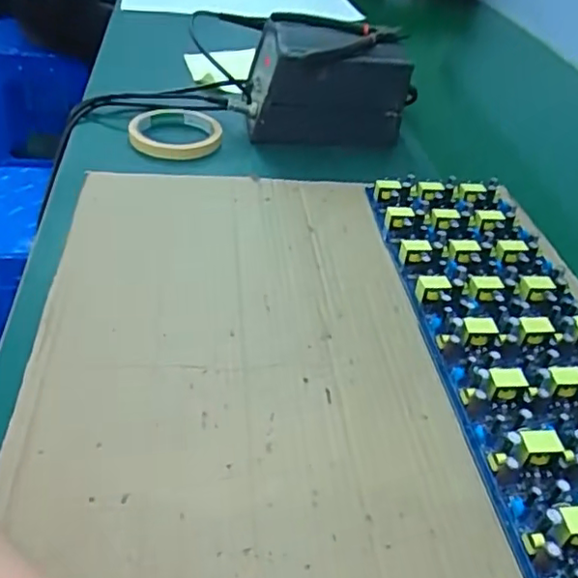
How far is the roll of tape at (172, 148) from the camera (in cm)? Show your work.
Opposite edges: (128, 135), (222, 135)
True size ≈ 10.1 cm
Size in the image = 222 - 128 = 94 px
Focal length ≈ 610 px
Depth = focal length × true size / size in the image = 610 × 10.1 / 94 = 65.5 cm
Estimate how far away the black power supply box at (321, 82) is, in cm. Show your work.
Opposite edges: (247, 83), (410, 83)
True size ≈ 18.0 cm
Size in the image = 410 - 247 = 163 px
Depth = focal length × true size / size in the image = 610 × 18.0 / 163 = 67.4 cm
